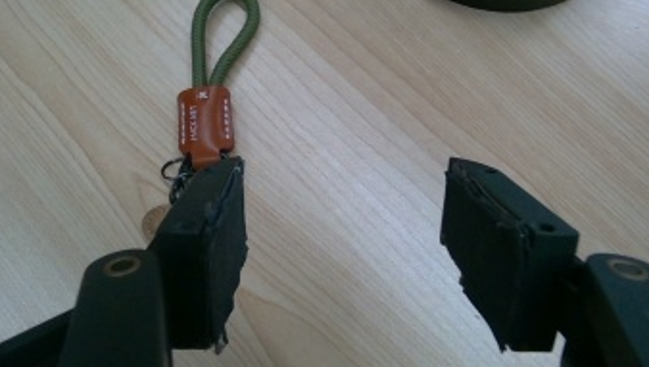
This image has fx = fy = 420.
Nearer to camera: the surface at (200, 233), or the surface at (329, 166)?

the surface at (200, 233)

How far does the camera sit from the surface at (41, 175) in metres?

0.194 metres

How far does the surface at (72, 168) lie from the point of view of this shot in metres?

0.196 metres

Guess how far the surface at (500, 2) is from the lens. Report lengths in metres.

0.223 metres

